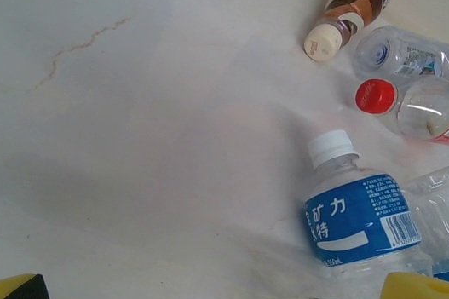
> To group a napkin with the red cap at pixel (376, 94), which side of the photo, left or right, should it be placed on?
right
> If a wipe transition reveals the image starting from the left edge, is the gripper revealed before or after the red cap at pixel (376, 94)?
before
